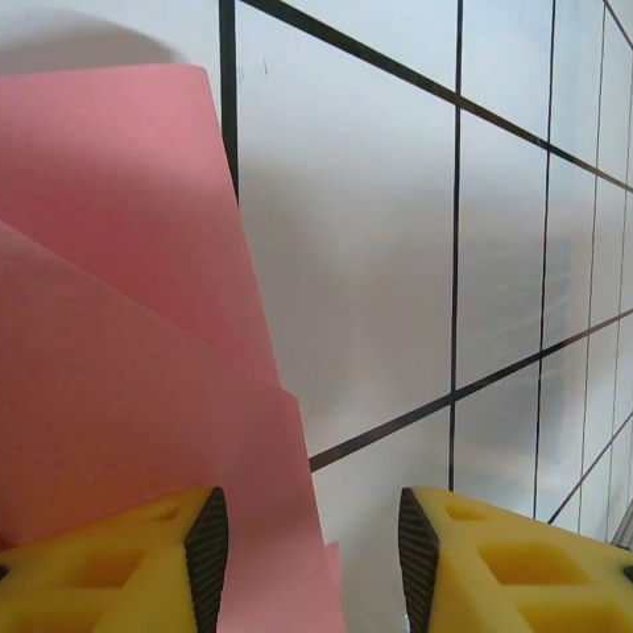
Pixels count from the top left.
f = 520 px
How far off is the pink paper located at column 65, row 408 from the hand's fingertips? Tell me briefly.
I estimate 4.6 cm.
